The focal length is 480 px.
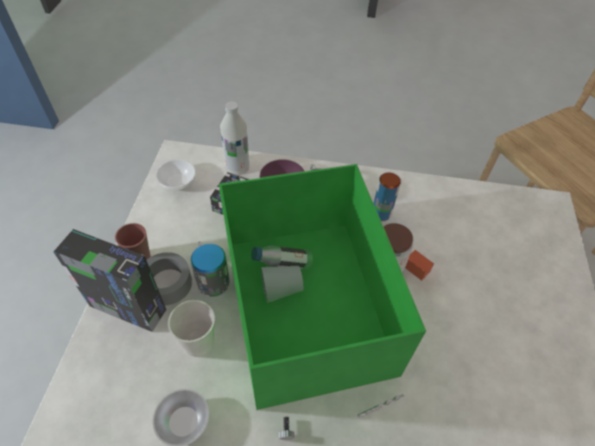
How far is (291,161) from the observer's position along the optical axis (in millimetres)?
1305

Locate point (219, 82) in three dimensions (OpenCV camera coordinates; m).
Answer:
(-0.409, -0.741, 2.555)

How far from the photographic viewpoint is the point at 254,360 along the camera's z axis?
100.3 centimetres

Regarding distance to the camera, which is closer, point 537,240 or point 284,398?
point 284,398

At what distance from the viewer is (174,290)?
1046mm

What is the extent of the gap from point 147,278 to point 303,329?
344mm

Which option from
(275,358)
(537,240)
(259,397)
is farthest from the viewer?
(537,240)

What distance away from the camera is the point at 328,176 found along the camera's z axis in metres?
1.055

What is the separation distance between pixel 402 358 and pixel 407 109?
5.946 ft

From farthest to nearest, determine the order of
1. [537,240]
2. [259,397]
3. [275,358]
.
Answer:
[537,240], [275,358], [259,397]

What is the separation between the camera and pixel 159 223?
1212mm

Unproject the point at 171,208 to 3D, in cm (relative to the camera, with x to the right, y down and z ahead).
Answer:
(-32.1, -3.7, 124.2)

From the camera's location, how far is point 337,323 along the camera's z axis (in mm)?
1056

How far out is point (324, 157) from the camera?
2.240m

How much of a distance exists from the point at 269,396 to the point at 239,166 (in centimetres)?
62.2

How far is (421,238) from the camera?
3.953 feet

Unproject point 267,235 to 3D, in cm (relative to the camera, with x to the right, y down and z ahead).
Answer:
(-7.3, 3.1, 117.9)

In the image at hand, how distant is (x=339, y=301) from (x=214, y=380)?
317 mm

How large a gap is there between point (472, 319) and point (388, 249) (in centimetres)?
30.9

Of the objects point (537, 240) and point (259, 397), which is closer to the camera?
point (259, 397)

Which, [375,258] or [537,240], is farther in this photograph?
[537,240]

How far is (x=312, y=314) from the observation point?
42.07 inches

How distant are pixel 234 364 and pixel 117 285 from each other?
0.939 ft
